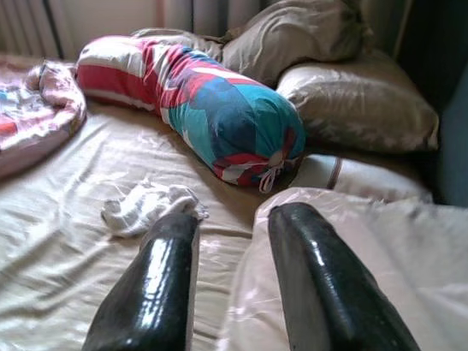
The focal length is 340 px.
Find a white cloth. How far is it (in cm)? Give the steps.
Pixel: (130, 216)
Opposite edges: (103, 217), (194, 194)
Size in pixels = √((194 - 103)² + (217 - 194)²) = 94 px
True size ≈ 18.0 cm
Depth = focal length × true size / size in pixels = 340 × 18.0 / 94 = 65.1 cm
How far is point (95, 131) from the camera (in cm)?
95.2
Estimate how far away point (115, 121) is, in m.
1.002
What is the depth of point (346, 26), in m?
0.866
